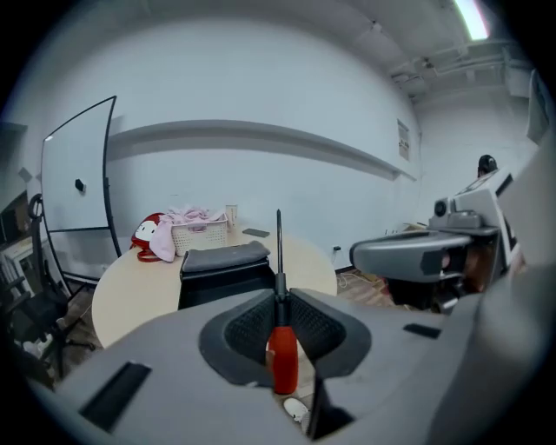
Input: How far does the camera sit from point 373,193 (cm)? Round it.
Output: 127 cm
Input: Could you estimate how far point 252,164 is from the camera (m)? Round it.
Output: 0.90 m
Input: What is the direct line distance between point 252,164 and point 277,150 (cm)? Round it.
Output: 22 cm
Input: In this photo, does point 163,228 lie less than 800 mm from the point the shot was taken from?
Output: Yes
